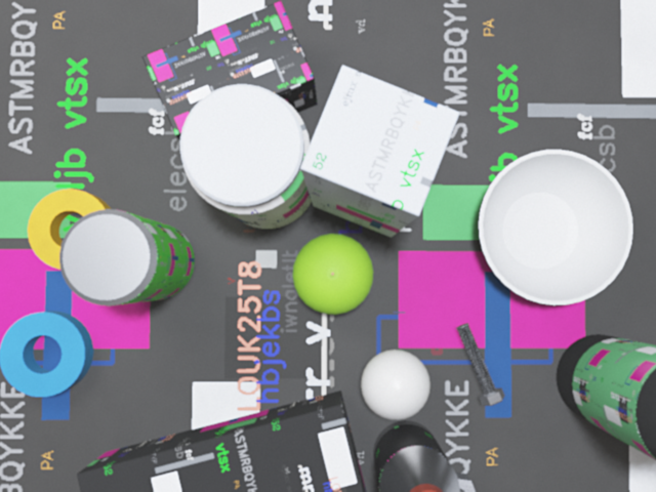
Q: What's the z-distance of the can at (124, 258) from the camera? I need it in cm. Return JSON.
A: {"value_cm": 43.9}
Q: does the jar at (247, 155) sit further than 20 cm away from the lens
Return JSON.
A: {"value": true}
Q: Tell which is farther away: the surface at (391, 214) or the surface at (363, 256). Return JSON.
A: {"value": "surface at (363, 256)"}
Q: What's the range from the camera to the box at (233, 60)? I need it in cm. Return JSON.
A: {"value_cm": 49.3}
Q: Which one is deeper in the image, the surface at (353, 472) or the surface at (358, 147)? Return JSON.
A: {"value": "surface at (353, 472)"}
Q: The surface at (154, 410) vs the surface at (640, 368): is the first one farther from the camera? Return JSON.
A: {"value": true}
